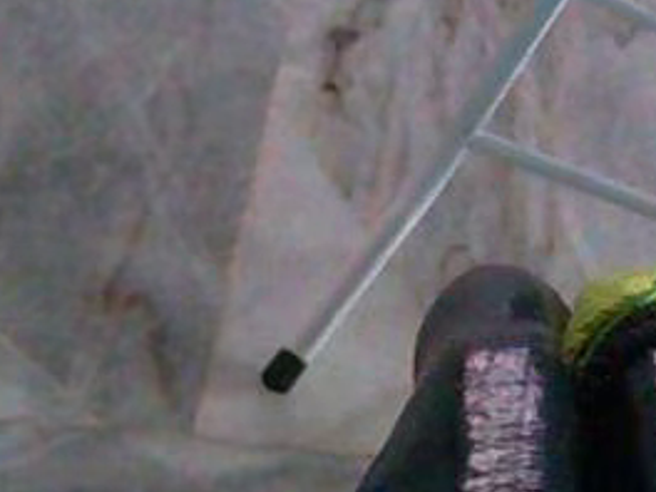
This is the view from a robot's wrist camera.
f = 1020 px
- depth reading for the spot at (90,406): 77.4 cm.
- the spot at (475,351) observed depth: 7.1 cm.
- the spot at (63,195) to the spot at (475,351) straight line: 78.5 cm.
